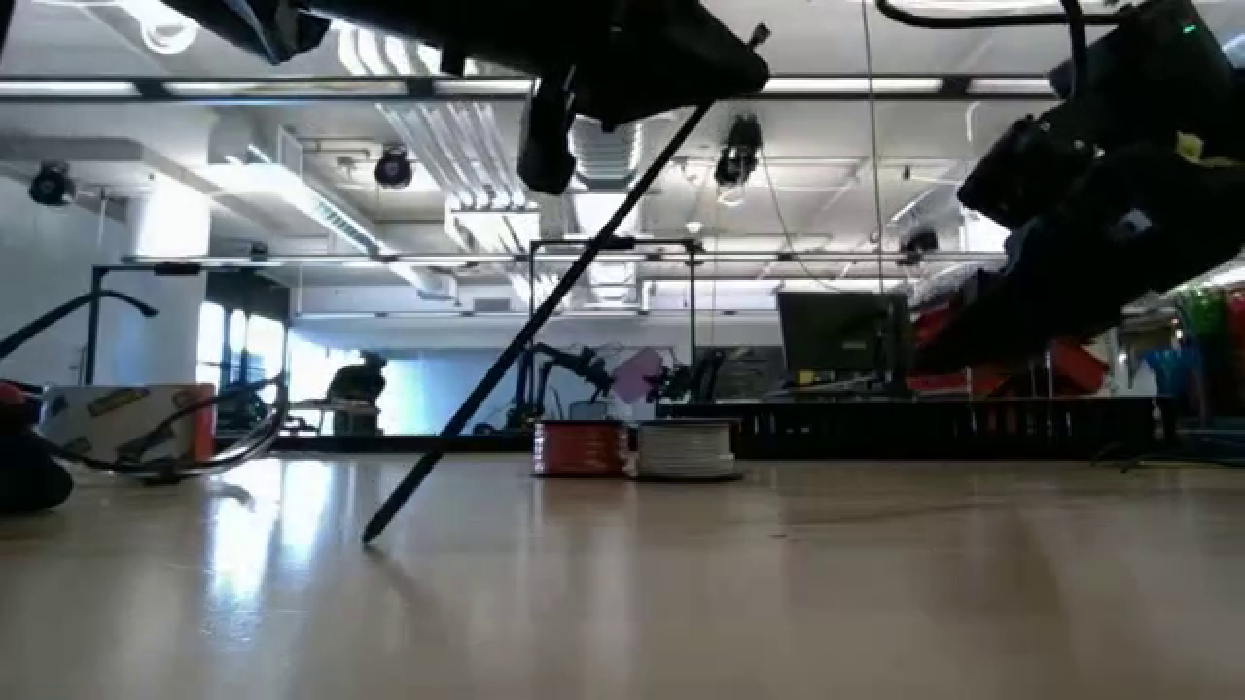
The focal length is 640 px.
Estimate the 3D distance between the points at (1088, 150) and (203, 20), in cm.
42.0
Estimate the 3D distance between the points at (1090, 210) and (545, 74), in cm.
27.8
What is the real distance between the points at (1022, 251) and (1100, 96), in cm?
11.3
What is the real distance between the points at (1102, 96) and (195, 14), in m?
0.445
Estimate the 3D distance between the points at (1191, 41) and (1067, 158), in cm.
8.6
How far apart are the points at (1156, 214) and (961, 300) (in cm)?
17.0
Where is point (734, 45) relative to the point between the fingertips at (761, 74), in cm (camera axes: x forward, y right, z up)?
-1.6, -1.6, 0.7
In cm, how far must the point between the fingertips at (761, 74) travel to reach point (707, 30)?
3.9
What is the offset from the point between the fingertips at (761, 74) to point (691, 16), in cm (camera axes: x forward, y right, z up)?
-2.5, -3.6, 1.5
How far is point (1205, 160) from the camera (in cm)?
32.4
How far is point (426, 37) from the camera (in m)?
0.257
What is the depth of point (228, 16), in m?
0.265
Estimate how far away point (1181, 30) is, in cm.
31.9
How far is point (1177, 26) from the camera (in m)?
0.319
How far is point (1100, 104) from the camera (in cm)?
34.8
